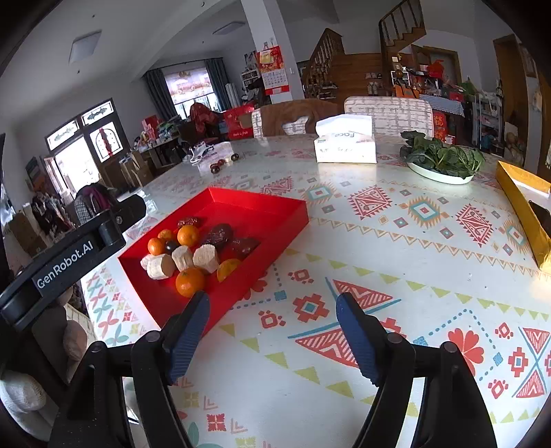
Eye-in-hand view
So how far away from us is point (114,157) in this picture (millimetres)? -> 3702
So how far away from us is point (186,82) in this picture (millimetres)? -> 4602
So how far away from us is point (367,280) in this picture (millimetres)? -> 201
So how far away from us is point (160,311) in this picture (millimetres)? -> 230
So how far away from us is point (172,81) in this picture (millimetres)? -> 4263
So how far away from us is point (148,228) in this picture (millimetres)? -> 432
